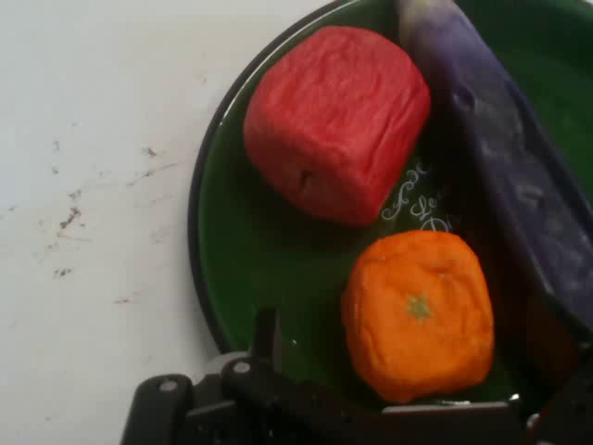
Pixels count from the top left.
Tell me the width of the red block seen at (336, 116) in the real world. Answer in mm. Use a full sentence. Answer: A grasp on the red block seen at (336, 116) requires a jaw opening of about 63 millimeters.
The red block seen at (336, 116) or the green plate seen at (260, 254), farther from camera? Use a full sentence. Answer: Of the two, the red block seen at (336, 116) and the green plate seen at (260, 254), the farther is the green plate.
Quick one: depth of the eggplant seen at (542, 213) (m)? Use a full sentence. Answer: The eggplant seen at (542, 213) lies at roughly 0.210 meters from the camera.
